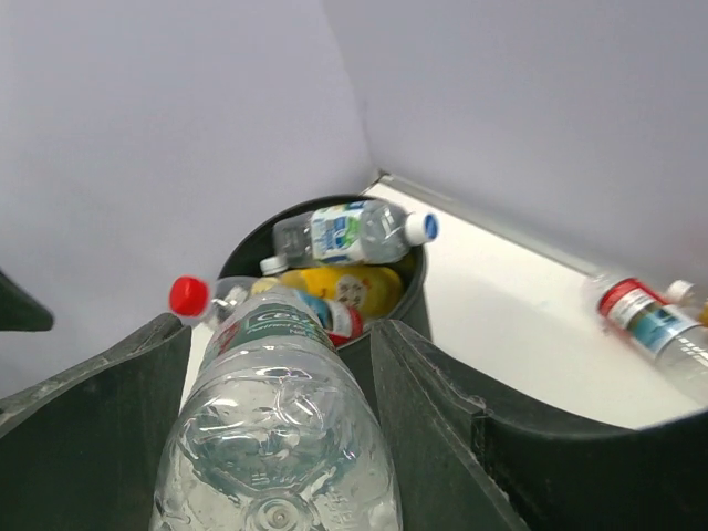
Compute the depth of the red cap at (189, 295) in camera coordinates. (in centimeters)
The depth is 38 cm.
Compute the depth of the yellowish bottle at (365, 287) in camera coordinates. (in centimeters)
The depth is 53 cm.
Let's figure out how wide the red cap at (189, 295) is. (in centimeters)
My estimate is 3 cm.
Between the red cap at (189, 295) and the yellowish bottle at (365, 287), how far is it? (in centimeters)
Estimated: 22 cm.
